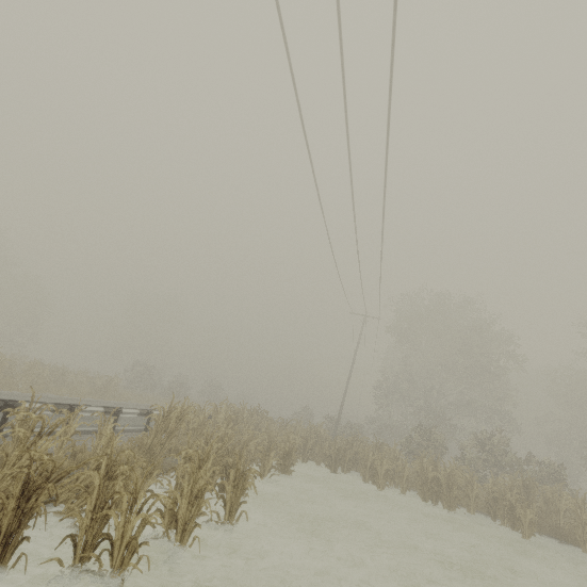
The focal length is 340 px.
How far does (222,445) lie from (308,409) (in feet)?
101

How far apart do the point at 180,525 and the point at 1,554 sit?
240cm

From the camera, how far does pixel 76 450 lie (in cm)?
762

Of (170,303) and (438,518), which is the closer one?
(438,518)

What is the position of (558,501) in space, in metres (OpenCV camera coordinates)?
(10.41, 8.19, 13.84)

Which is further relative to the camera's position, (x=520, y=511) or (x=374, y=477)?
(x=374, y=477)

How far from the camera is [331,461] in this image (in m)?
17.0

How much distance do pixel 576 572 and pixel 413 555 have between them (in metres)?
5.34

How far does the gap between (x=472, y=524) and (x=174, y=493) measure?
12.7 m

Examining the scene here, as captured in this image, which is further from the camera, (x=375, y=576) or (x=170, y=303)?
(x=170, y=303)

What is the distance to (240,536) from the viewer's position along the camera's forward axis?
798cm

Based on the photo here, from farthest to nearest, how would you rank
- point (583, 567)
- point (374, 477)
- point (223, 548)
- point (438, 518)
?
1. point (374, 477)
2. point (438, 518)
3. point (583, 567)
4. point (223, 548)

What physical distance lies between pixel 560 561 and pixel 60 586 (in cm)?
1406

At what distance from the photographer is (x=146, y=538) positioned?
5.83m

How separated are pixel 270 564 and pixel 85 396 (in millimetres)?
20399

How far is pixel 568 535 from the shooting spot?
1273 cm

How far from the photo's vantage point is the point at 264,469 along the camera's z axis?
39.6ft

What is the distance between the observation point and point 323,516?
36.5ft

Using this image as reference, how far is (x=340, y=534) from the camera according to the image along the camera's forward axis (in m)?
9.79

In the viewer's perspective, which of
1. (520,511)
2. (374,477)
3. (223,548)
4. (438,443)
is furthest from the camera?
(438,443)

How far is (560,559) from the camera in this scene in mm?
11222
